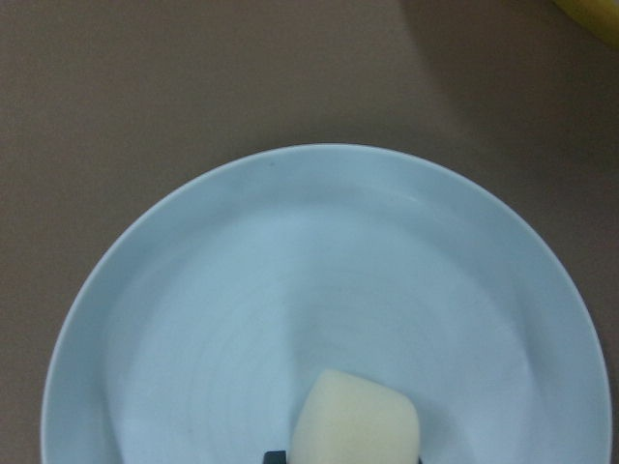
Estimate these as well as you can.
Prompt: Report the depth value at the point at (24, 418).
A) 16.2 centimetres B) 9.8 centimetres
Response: A)

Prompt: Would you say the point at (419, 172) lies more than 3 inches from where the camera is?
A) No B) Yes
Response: B)

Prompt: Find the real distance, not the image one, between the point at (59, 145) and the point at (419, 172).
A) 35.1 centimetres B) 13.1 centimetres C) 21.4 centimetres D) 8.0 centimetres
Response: B)

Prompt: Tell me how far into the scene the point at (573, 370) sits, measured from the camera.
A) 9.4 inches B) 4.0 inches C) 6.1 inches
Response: C)

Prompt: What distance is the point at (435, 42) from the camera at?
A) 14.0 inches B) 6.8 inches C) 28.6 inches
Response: B)

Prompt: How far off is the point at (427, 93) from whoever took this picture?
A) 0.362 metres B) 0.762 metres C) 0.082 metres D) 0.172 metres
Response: D)

